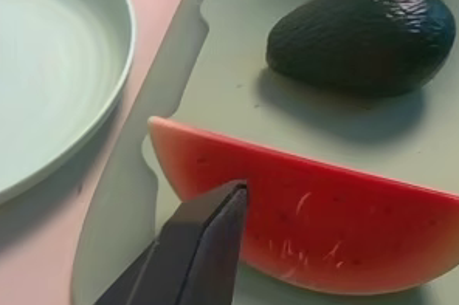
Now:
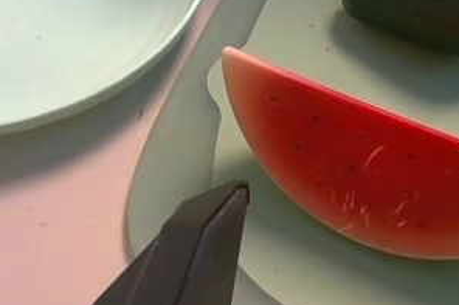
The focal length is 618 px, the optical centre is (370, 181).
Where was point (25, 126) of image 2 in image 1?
out of view
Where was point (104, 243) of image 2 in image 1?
out of view
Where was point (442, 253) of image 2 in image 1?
[381, 286]
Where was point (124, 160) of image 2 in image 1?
[65, 236]
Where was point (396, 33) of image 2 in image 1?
[320, 83]
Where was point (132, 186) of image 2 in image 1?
[75, 261]
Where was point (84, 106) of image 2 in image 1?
[20, 188]
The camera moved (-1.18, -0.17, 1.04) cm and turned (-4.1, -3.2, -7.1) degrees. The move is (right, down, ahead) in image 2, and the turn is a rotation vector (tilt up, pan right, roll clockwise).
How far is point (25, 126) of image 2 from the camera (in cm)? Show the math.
Same point in image 1: out of view, so can't triangulate
Depth by eye ≈ 22.8 cm
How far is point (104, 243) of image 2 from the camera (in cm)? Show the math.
Same point in image 1: out of view, so can't triangulate
Depth by eye ≈ 22.4 cm
